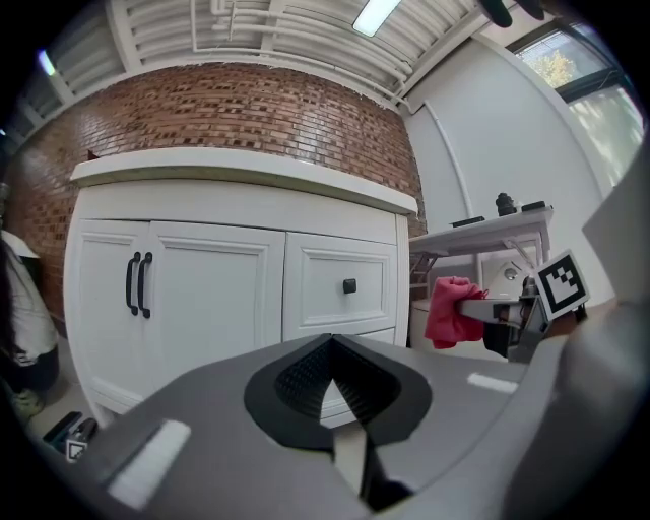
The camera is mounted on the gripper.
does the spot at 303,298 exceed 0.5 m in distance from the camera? No.
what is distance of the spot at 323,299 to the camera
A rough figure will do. In camera coordinates, the spot at 323,299 has a depth of 0.33 m.
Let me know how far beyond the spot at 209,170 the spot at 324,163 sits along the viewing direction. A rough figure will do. The distance from the camera to the spot at 324,163 minus the distance to the spot at 209,170 comes out to 0.69 m.
